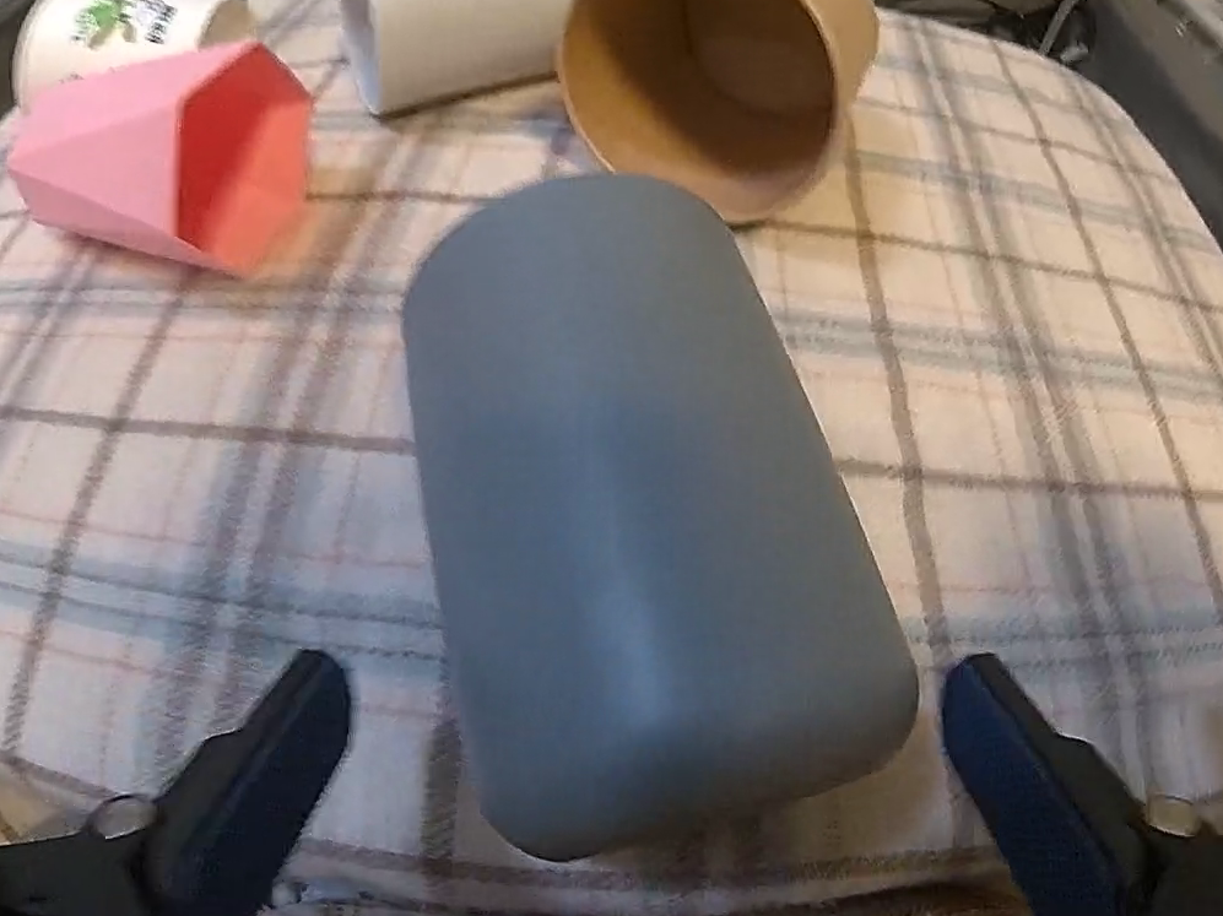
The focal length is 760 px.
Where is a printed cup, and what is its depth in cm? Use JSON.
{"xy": [112, 33], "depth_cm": 18.5}
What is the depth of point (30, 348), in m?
0.17
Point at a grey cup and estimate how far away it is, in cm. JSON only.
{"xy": [639, 505], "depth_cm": 9.8}
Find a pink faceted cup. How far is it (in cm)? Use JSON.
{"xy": [167, 162], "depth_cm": 15.1}
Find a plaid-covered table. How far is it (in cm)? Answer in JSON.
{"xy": [1044, 370], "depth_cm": 20.7}
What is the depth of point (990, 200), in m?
0.25
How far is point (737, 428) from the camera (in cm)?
10.6
